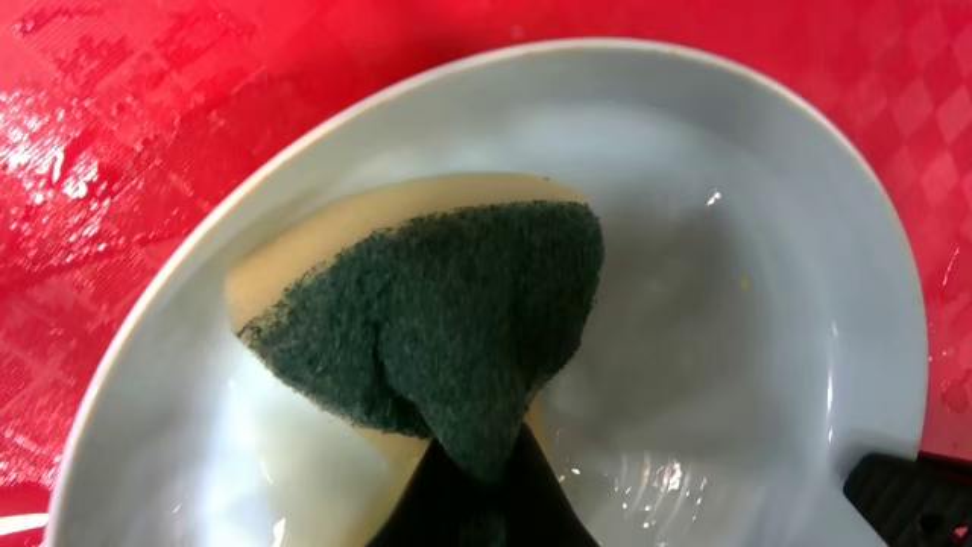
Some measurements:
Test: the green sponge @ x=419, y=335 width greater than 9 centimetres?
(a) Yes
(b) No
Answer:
b
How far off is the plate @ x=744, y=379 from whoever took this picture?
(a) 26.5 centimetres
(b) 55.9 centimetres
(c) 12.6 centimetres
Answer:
c
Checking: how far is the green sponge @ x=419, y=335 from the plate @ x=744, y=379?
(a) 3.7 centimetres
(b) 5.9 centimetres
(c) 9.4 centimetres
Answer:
c
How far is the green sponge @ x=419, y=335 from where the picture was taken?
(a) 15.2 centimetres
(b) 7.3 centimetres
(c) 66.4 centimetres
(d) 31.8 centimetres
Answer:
b
